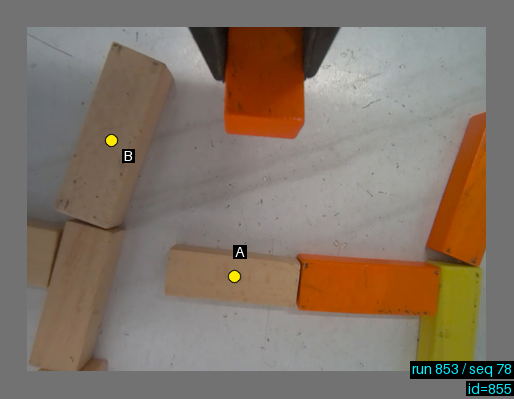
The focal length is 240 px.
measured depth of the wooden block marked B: 0.125 meters.
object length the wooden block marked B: 0.088 meters.
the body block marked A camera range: 0.136 meters.
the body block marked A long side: 0.076 meters.
